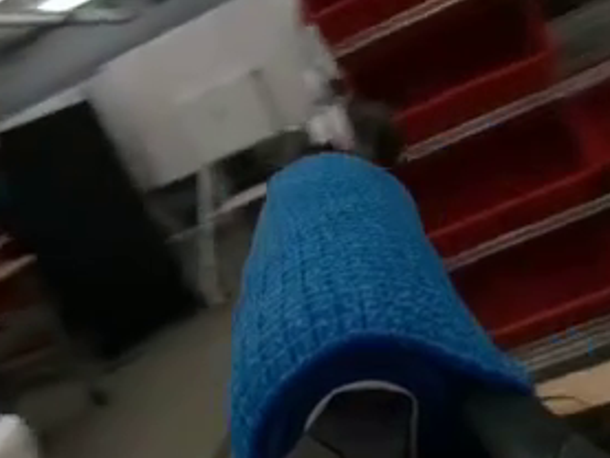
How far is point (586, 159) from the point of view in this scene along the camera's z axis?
185.6 cm

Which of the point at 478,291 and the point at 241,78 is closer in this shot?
the point at 478,291

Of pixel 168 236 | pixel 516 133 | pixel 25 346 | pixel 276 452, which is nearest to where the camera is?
pixel 276 452

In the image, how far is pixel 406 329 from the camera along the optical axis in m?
0.088

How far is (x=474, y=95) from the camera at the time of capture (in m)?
1.843

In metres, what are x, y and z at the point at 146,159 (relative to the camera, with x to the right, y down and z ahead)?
(-1.105, -0.485, 5.148)

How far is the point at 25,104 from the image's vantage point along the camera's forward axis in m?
5.336

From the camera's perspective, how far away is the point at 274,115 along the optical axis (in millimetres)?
4907

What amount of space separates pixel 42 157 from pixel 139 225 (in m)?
0.723

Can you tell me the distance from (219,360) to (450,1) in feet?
8.674

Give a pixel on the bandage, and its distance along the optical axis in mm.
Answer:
[344, 280], 101 mm

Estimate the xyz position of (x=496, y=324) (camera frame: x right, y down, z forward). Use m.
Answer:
(0.540, 0.269, 1.961)

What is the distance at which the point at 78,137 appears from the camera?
184.09 inches

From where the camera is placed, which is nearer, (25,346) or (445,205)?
(445,205)

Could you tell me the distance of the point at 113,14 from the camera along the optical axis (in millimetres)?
5212

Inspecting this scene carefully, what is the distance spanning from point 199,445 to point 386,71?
1816 mm

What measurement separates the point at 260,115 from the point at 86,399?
7.001 ft

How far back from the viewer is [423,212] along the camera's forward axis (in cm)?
201.7
